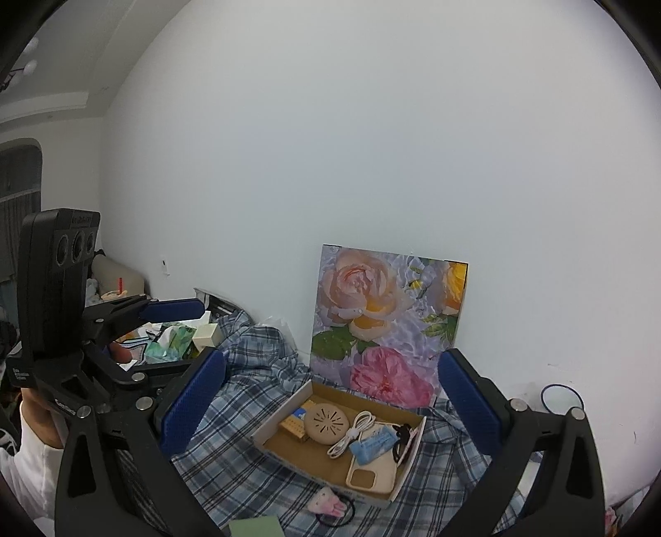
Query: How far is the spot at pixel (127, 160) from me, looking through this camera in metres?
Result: 1.093 meters
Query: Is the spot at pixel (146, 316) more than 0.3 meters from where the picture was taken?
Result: no
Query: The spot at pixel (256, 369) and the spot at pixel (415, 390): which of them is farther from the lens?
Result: the spot at pixel (256, 369)
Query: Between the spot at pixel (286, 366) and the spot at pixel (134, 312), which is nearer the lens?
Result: the spot at pixel (134, 312)
